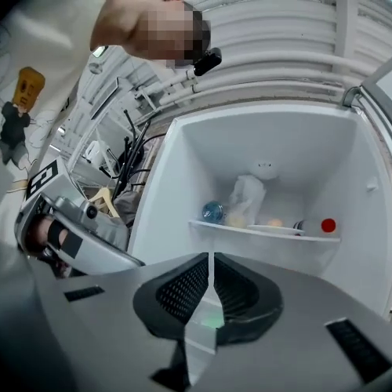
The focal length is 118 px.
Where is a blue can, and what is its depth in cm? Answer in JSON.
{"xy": [213, 211], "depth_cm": 35.3}
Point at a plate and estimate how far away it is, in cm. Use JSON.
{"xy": [260, 229], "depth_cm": 27.9}
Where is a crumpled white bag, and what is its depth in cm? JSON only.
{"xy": [246, 197], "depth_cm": 39.4}
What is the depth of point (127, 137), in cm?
39.7
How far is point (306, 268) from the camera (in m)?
0.308
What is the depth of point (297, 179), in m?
0.366
